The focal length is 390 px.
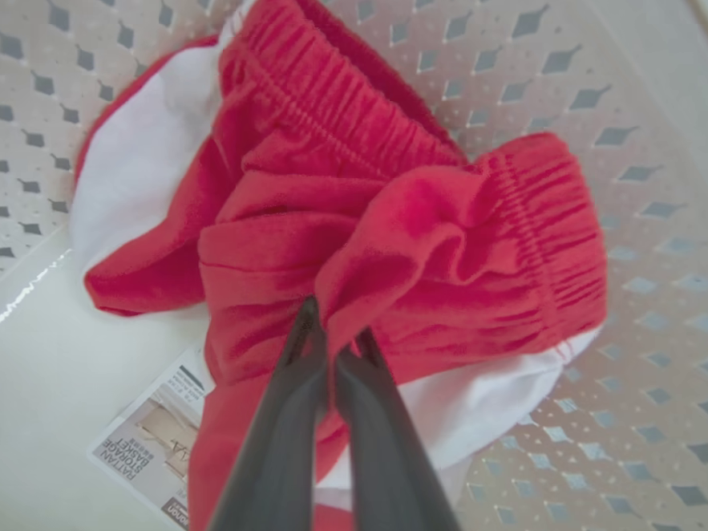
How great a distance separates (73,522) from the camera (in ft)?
0.52

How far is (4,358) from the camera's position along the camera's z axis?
0.15m

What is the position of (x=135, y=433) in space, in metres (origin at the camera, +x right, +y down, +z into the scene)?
(-0.096, 0.074, 0.170)

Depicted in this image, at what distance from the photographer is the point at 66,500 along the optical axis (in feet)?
0.52

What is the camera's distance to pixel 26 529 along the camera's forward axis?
0.501 ft

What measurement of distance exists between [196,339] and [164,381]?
0.074 feet

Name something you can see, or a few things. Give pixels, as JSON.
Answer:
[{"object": "clothing", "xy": [402, 238]}]

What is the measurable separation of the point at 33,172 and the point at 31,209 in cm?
2.1

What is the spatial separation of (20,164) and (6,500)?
13.7cm

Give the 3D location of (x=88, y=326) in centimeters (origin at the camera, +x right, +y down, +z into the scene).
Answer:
(-11.3, 2.6, 16.3)

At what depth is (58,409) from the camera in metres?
0.16

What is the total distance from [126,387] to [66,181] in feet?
0.30

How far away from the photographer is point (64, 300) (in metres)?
0.16

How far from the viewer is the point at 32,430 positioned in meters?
0.15

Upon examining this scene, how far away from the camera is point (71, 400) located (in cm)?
16.0
